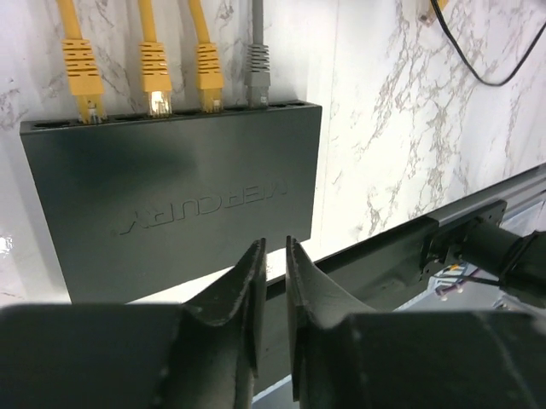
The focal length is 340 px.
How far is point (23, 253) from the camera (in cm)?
17.0
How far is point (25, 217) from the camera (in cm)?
16.4
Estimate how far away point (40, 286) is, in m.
0.181
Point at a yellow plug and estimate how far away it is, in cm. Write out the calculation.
Location: (82, 72)
Edge pixels: (66, 65), (93, 57)
Apparent size = √((93 - 66)² + (65 - 57)²) = 28 px
Real size ≈ 1.1 cm
Depth = focal length × real size / apparent size = 340 × 1.1 / 28 = 13.4 cm
